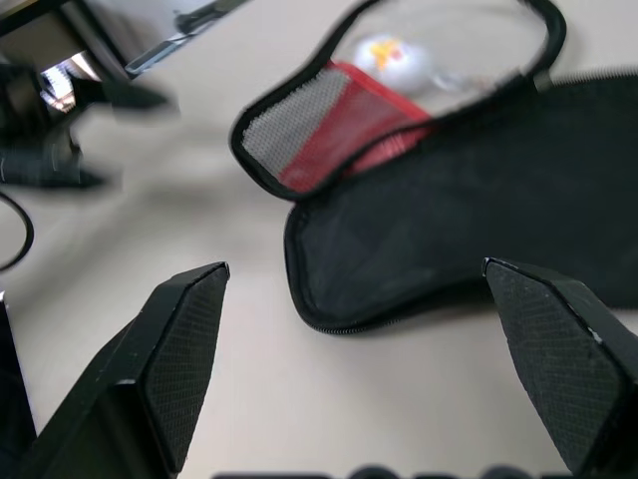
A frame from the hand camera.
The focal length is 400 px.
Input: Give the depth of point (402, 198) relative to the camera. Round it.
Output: About 10 inches from the camera.
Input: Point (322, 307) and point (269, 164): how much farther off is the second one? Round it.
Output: By about 3 inches.
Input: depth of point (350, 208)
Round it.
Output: 10 inches.
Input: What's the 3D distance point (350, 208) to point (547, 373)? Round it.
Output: Just about 7 inches.
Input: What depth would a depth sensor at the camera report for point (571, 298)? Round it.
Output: Roughly 3 inches from the viewpoint.
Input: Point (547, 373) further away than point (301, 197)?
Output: No.
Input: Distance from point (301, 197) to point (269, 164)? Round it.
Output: It comes to 2 inches.
